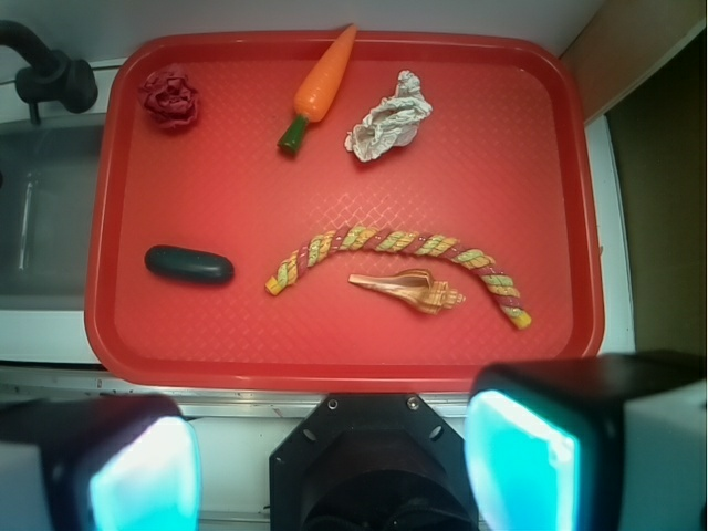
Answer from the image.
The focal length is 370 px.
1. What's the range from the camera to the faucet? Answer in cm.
24.2 centimeters
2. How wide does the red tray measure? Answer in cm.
23.8 centimeters
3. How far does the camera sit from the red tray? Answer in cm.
25.7 centimeters
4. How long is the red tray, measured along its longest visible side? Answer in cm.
37.2 centimeters
